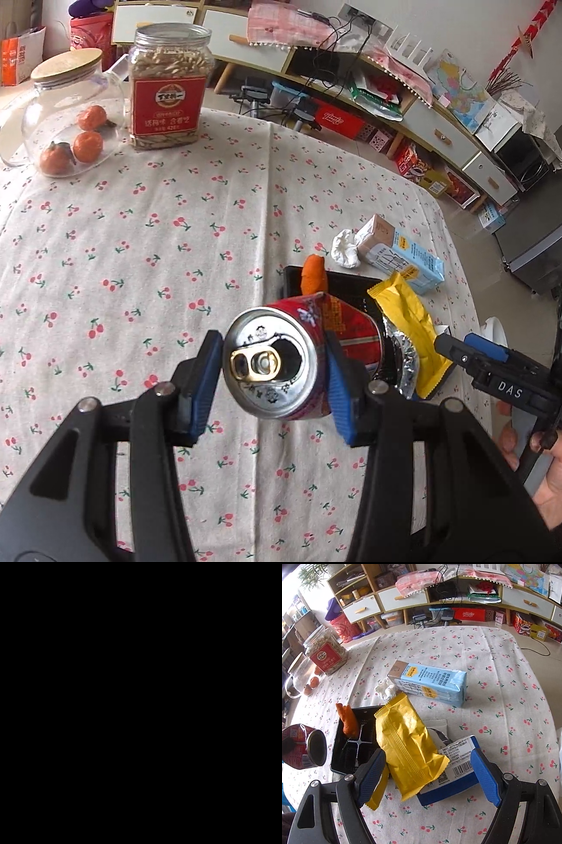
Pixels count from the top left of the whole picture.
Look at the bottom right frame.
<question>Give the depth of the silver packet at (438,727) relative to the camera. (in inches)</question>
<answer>7.4in</answer>
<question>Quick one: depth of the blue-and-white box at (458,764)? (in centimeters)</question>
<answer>13.0cm</answer>
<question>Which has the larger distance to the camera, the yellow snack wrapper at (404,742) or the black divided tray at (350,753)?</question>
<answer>the black divided tray</answer>
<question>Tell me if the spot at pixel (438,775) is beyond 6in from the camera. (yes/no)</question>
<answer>no</answer>
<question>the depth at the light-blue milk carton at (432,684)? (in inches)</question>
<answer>6.8in</answer>
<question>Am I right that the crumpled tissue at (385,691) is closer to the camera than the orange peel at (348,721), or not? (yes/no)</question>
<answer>no</answer>
